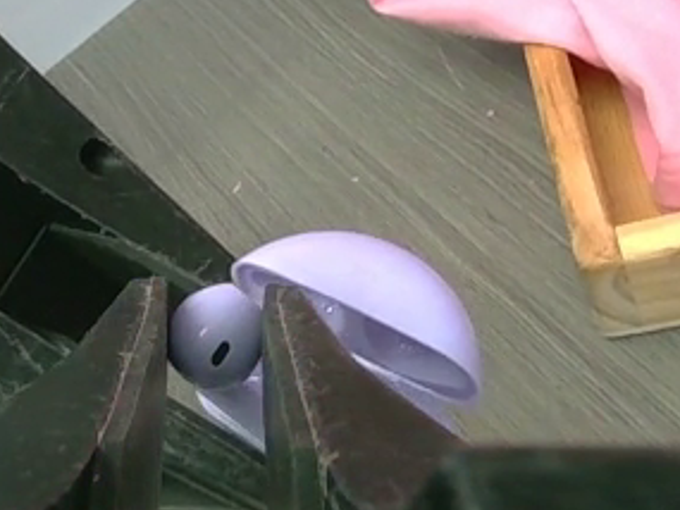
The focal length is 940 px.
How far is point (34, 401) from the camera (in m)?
0.095
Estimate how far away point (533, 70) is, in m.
0.391
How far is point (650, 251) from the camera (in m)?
0.317
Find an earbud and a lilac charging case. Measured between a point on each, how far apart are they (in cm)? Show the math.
Earbud: at (218, 325), depth ≈ 15.3 cm
Lilac charging case: at (392, 311), depth ≈ 14.9 cm
Gap in the image plane ≈ 2.8 cm
Depth gap = 15.3 - 14.9 = 0.4 cm
Straight-line distance = √(gap in the image plane² + depth gap²) = √(2.8² + 0.4²) = 2.8 cm
